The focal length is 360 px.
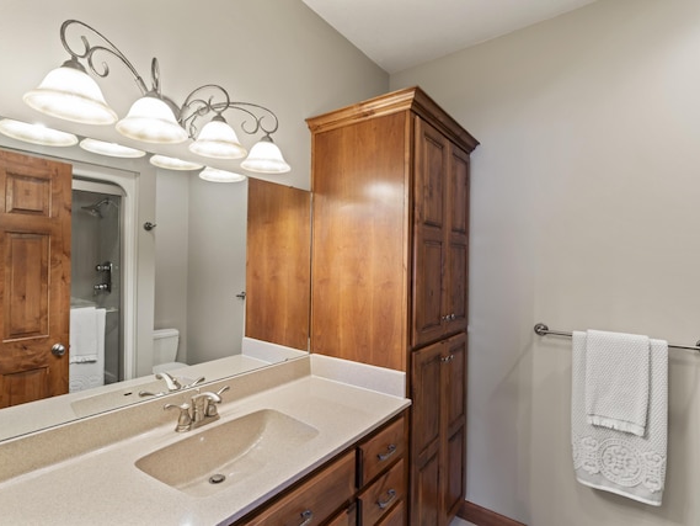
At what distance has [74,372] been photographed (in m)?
1.08

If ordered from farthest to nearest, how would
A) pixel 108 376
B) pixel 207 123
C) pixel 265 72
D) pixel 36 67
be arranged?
pixel 265 72 > pixel 207 123 > pixel 108 376 > pixel 36 67

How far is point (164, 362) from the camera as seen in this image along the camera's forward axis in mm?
1307

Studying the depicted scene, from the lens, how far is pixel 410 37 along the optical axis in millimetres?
2092

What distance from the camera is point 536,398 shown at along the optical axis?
6.52ft

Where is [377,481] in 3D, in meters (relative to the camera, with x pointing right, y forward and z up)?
(0.10, 1.35, -0.81)

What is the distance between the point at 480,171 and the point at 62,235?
6.57 feet

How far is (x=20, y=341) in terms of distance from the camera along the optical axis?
97 cm

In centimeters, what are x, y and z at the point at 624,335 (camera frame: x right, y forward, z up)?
(124, 170, -33)

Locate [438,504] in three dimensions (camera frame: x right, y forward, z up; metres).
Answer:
(0.44, 1.82, -1.20)

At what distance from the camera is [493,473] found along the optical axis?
2.10m

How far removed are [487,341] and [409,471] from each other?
889 millimetres

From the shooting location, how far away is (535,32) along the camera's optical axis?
78.9 inches

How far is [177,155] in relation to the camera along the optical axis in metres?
1.33

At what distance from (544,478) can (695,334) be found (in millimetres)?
1011

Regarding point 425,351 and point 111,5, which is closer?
point 111,5

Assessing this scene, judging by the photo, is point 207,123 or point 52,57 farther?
point 207,123

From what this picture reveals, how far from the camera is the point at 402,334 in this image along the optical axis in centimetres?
157

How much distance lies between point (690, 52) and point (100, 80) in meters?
2.35

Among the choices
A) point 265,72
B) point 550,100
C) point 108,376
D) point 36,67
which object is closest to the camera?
point 36,67

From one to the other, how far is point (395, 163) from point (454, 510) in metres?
1.87

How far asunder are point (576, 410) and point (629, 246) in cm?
82

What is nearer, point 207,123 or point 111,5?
point 111,5
